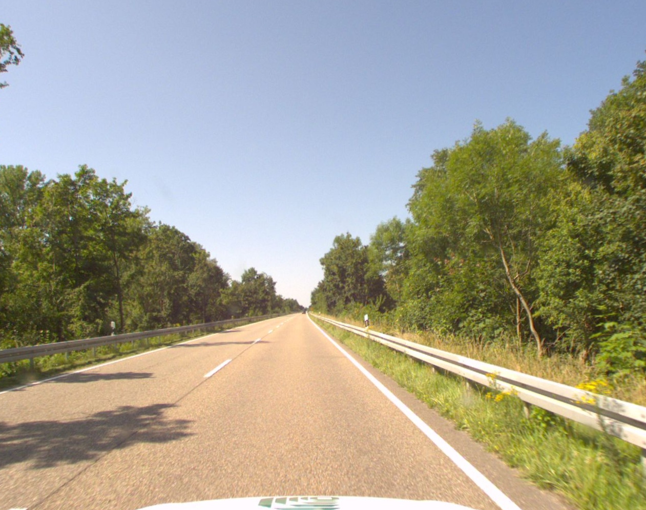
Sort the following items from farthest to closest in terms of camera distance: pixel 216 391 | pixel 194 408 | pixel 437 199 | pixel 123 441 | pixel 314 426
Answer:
pixel 437 199 → pixel 216 391 → pixel 194 408 → pixel 314 426 → pixel 123 441

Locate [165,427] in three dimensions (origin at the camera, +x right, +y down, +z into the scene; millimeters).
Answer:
(-2101, 2267, 6285)

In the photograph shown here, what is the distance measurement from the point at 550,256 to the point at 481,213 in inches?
184

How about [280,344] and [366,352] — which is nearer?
[366,352]

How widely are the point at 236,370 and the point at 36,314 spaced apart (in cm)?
1934

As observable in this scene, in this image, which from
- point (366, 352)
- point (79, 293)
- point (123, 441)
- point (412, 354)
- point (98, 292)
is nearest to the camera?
point (123, 441)

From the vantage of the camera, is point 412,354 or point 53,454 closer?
point 53,454

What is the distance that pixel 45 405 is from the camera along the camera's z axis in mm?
7980

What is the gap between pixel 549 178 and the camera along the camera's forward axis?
1513 centimetres

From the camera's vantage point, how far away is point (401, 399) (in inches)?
325

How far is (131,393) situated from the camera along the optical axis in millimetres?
9137

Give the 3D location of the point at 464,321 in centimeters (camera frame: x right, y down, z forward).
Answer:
(441, 212, 1583)

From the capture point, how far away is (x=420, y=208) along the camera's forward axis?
68.7 ft

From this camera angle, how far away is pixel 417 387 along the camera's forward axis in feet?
28.8

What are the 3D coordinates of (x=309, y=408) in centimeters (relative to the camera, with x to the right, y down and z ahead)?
(-23, 240, 764)

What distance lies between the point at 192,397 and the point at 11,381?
5.35 m

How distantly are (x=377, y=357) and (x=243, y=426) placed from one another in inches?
289

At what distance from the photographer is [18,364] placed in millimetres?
12072

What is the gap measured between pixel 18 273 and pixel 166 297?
1790 cm

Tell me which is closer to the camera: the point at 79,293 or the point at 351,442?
the point at 351,442

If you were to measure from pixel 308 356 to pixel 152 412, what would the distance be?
937cm

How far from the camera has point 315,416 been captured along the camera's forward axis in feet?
22.8

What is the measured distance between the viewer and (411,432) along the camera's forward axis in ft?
19.8
